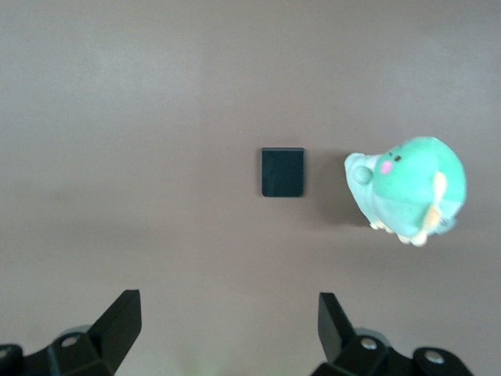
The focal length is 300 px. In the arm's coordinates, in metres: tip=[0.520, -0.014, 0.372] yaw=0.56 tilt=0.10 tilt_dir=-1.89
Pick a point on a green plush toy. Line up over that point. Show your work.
Green plush toy: at (408, 188)
Going straight down, the gripper lands at: (259, 185)
Error right in the picture ≈ 0.181 m
Error up in the picture ≈ 0.025 m
Picture right, in the arm's axes = (cos(yaw), sin(yaw)) = (cos(0.56), sin(0.56)) = (0.847, 0.531)
Picture up, in the arm's axes = (-sin(yaw), cos(yaw)) = (-0.531, 0.847)
Move = error right × picture right + error up × picture up = 0.181 × (0.847, 0.531) + 0.025 × (-0.531, 0.847) = (0.140, 0.117) m
Target = tip + move = (0.520, -0.014) + (0.140, 0.117) = (0.660, 0.103) m
Distance to move = √(0.140² + 0.117²) = 0.182 m
Lined up already (within 0.02 m)? 0.182 ≥ 0.02, so no
